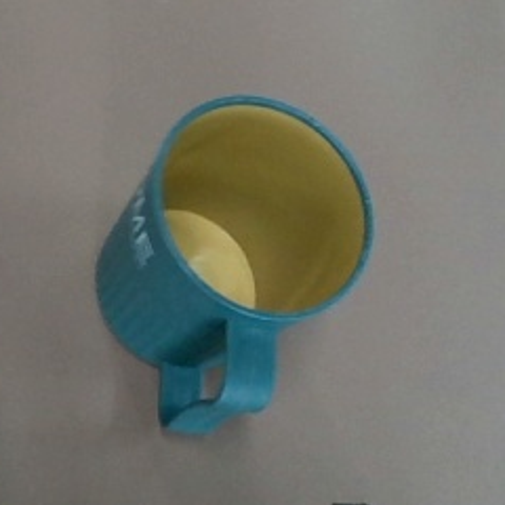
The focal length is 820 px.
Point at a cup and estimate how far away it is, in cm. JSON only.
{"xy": [243, 236], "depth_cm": 35.0}
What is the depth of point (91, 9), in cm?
40.5
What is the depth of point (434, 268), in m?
0.40
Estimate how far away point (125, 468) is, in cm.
31.7
